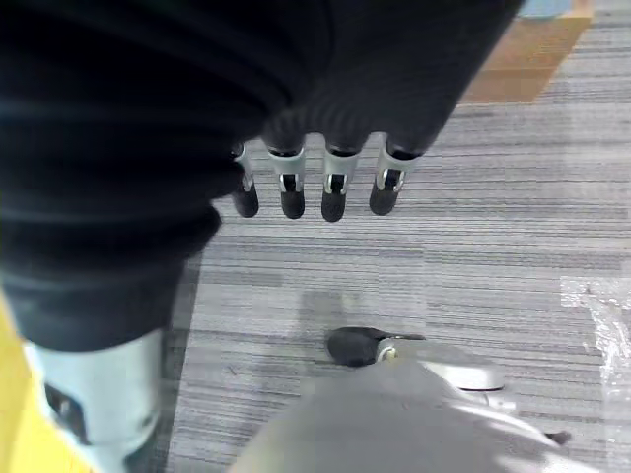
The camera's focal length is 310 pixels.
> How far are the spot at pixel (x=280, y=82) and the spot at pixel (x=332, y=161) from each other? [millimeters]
91 millimeters
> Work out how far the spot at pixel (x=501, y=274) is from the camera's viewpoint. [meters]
0.543 meters
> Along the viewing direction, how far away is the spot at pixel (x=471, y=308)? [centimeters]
54.6 centimeters
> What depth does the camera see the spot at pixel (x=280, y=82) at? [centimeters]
6.3 centimeters
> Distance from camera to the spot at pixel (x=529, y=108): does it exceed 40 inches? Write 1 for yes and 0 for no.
0
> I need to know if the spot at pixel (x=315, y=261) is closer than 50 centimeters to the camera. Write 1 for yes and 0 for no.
0
